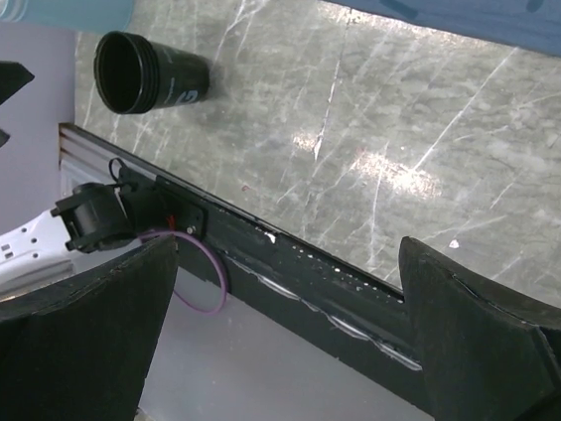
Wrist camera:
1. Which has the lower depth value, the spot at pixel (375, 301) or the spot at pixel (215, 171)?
Going with the spot at pixel (375, 301).
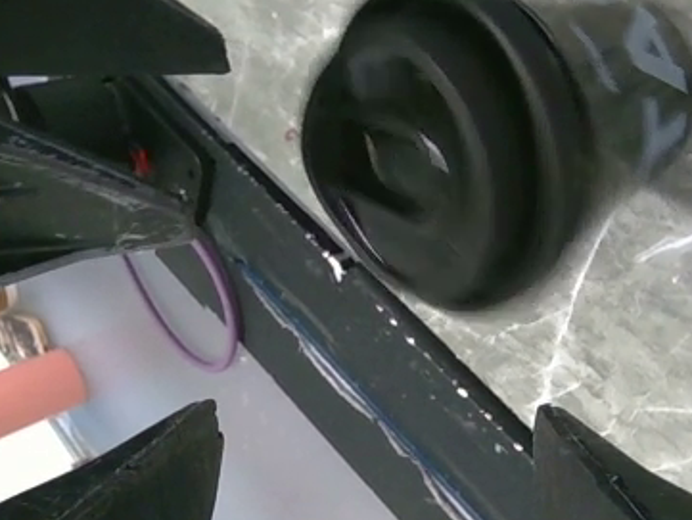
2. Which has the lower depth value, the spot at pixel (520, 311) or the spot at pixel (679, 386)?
Going with the spot at pixel (679, 386).
